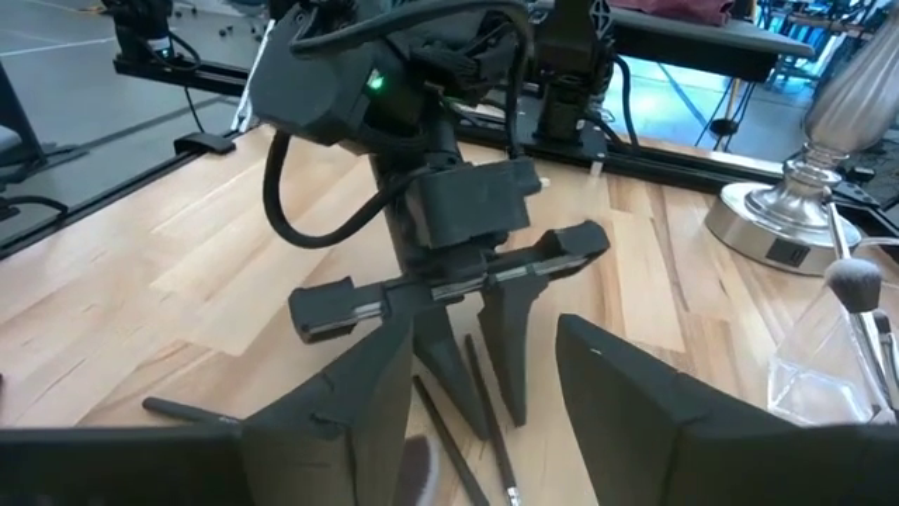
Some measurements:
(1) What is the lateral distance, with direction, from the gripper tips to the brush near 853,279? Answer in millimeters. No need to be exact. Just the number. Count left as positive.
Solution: -192
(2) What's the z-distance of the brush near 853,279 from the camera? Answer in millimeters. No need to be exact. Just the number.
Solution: 225
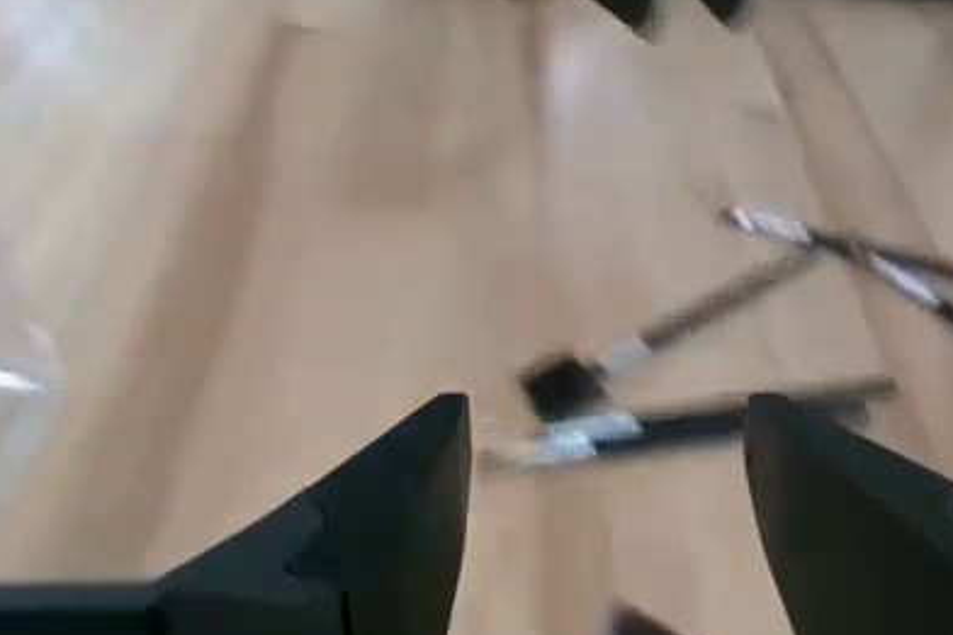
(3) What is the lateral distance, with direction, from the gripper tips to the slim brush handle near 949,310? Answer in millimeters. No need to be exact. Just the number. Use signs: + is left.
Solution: -159
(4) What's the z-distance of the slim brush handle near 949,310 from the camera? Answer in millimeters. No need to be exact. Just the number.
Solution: 325
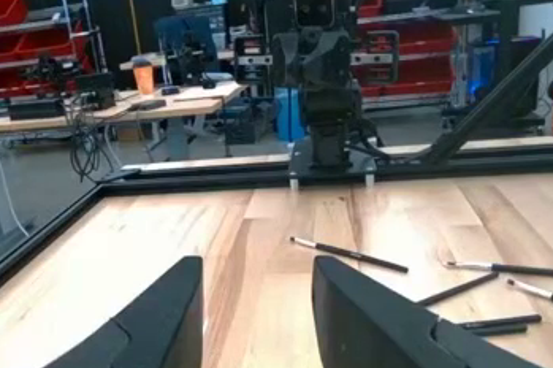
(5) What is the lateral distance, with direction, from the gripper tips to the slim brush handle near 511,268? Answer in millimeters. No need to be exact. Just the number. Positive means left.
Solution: -261
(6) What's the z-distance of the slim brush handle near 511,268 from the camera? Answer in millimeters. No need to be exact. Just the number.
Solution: 466
